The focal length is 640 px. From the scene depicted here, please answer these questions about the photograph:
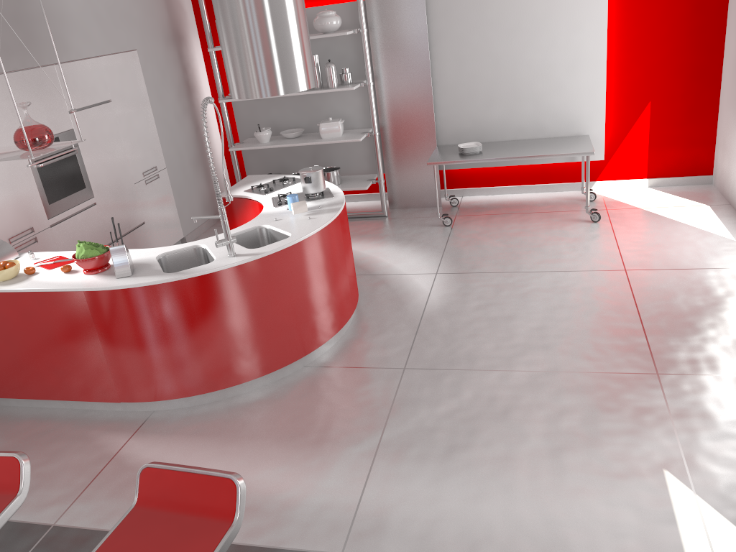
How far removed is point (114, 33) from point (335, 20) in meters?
2.06

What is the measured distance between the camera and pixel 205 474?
6.75 ft

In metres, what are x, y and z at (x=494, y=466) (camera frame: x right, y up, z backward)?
(0.62, -0.95, -3.16)

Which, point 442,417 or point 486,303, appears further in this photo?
point 486,303

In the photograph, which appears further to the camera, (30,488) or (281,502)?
(30,488)

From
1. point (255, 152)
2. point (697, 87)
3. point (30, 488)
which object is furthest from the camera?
point (255, 152)

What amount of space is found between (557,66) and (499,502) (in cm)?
474

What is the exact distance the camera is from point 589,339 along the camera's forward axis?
4141 mm

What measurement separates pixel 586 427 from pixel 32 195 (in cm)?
425

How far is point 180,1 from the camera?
6941 millimetres

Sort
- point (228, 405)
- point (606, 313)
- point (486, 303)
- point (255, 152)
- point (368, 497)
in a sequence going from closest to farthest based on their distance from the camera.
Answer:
point (368, 497) < point (228, 405) < point (606, 313) < point (486, 303) < point (255, 152)

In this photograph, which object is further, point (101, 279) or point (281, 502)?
point (101, 279)

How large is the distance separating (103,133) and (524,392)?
14.1ft

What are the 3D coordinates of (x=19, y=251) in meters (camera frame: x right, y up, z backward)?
(-2.59, 0.18, -4.74)

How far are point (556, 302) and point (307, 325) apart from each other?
72.6 inches

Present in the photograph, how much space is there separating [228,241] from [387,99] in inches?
139

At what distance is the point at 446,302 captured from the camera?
488 centimetres

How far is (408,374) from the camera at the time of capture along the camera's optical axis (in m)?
4.03

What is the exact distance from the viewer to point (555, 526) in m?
2.77

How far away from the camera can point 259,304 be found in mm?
3885

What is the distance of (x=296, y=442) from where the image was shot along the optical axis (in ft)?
11.6

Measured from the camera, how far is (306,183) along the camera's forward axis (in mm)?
4741

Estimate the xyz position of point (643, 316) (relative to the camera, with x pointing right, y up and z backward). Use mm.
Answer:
(1871, -276, -4328)
